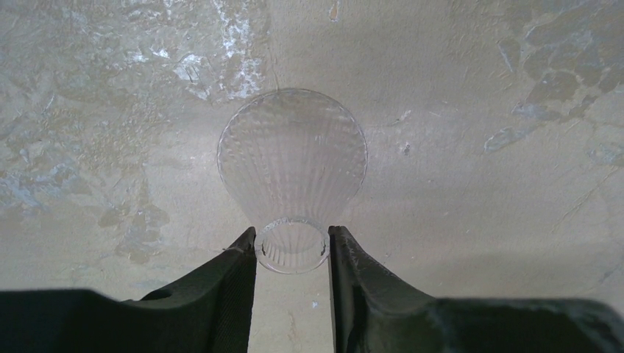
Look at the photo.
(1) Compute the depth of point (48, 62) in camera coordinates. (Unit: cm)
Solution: Point (48, 62) sits about 17 centimeters away.
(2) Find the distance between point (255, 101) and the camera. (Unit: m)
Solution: Somewhere near 0.18 meters.
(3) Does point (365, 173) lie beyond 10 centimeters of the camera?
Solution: yes
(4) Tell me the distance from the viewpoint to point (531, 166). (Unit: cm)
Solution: Roughly 22 centimeters from the viewpoint.
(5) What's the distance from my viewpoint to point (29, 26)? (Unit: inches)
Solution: Approximately 6 inches.
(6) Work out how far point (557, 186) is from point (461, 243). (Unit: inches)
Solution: Close to 3 inches.
